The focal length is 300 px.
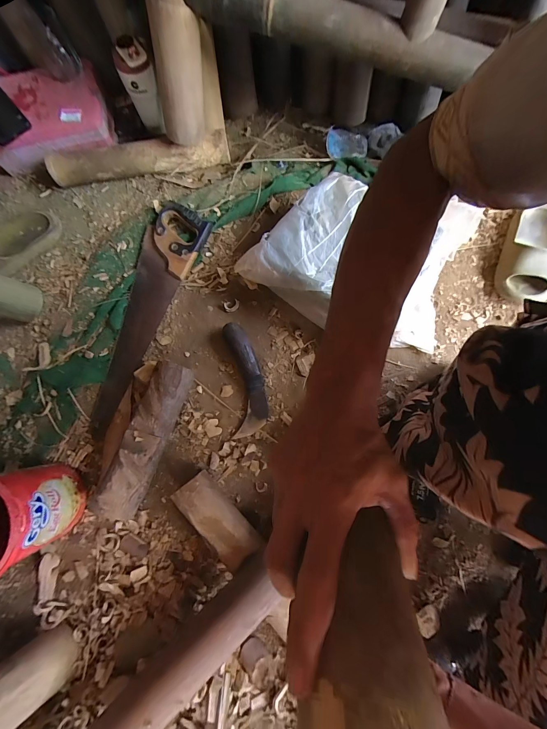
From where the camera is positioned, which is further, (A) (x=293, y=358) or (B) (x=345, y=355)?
(A) (x=293, y=358)

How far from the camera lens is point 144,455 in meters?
0.500

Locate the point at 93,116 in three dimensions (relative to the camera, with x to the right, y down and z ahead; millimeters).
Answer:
(-378, -521, 619)

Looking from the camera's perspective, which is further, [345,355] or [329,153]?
[329,153]

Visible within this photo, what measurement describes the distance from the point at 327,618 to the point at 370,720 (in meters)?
0.034

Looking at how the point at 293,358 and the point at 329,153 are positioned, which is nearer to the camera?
the point at 293,358

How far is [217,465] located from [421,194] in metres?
0.499

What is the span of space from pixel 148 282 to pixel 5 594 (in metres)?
0.607

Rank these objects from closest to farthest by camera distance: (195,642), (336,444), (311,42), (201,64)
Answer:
(336,444), (195,642), (311,42), (201,64)

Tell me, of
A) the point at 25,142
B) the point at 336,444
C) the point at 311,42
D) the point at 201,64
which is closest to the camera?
the point at 336,444

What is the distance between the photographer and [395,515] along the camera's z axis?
0.642ft

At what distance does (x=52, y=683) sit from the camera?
1.395 ft

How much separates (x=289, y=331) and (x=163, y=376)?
0.259 m

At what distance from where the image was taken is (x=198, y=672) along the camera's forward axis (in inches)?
15.62

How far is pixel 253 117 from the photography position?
701mm

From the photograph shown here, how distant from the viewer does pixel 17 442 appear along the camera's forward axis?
0.547m

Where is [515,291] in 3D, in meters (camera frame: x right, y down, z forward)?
(0.485, -0.146, 0.593)

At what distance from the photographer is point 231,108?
2.191 ft

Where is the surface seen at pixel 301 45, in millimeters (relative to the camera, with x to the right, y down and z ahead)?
(47, -528, 488)

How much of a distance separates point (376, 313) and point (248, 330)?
40.1 cm

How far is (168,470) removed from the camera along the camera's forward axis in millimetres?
540

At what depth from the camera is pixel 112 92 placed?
26.43 inches

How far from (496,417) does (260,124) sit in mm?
855
